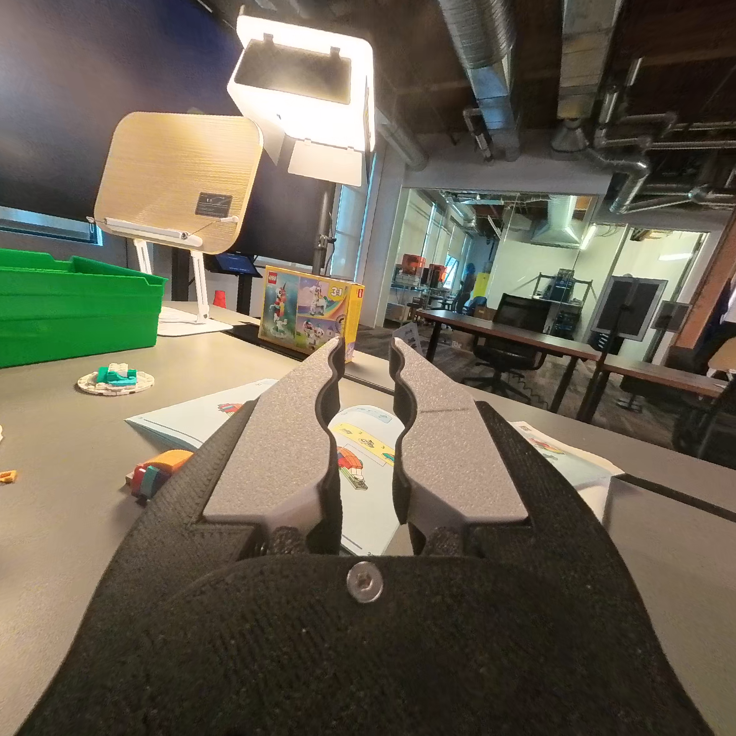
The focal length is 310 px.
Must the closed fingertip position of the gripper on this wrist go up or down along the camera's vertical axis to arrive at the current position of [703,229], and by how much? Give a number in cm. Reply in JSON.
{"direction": "up", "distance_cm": 184.8}

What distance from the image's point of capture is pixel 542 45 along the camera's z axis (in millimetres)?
2966

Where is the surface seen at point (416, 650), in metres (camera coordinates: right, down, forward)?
(0.007, 0.039, 0.043)

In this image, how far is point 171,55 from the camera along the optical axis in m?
1.258

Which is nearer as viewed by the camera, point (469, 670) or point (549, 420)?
point (469, 670)

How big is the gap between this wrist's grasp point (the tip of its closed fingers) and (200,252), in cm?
55.8

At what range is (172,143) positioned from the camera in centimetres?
56.2

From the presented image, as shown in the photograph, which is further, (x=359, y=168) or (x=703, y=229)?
(x=703, y=229)

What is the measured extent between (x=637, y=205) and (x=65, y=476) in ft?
19.932

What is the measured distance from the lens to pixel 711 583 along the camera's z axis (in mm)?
215

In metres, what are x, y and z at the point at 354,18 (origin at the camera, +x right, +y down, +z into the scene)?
(-0.126, -3.316, 2.931)

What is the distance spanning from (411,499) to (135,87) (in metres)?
1.843

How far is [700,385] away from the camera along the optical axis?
166.8cm

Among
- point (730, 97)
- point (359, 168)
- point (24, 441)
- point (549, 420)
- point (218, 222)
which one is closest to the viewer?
point (24, 441)

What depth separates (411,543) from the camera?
201 mm

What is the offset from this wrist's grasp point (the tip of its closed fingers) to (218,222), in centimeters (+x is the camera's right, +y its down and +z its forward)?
(-25.3, -23.3, 36.9)

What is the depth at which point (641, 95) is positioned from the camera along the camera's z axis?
3.194 metres

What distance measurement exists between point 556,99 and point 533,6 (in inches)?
45.66

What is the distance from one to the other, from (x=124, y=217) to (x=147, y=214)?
0.188 ft

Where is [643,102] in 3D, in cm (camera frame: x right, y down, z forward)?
(291.7, -281.2, 326.6)

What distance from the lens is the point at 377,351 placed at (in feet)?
13.006

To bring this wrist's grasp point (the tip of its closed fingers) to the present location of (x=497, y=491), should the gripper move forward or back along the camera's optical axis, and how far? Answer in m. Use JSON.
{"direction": "back", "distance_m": 0.085}

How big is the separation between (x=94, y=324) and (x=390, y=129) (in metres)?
4.590

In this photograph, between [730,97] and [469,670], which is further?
[730,97]

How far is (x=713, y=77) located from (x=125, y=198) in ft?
15.975

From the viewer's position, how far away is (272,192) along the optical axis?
6.010ft

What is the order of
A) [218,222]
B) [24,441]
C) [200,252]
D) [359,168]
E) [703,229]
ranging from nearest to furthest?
[24,441]
[218,222]
[200,252]
[359,168]
[703,229]
